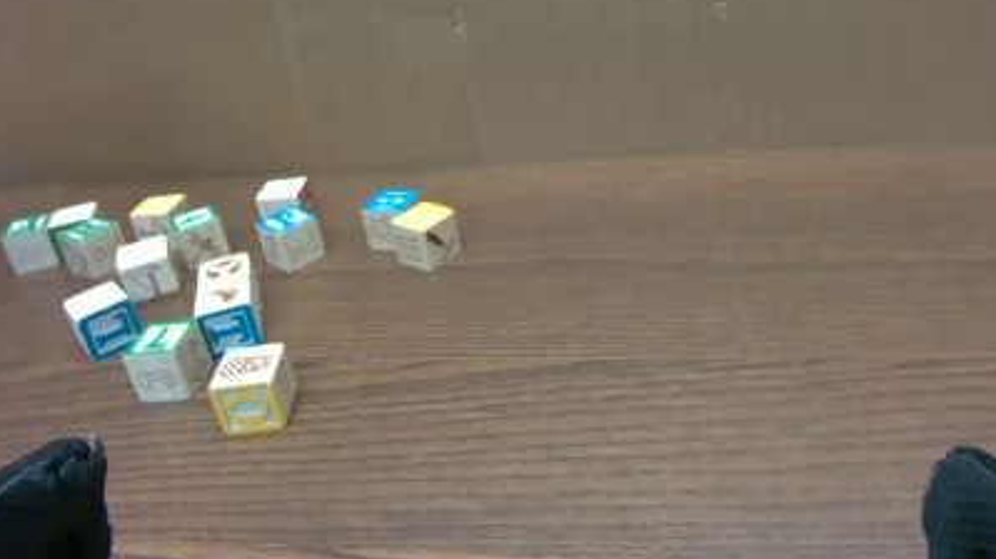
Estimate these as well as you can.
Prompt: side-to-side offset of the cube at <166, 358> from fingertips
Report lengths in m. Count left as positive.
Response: 0.191

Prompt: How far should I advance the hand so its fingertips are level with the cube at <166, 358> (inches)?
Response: 10.4

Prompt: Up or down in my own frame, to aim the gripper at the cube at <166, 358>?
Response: down

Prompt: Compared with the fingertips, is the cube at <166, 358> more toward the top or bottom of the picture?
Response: top

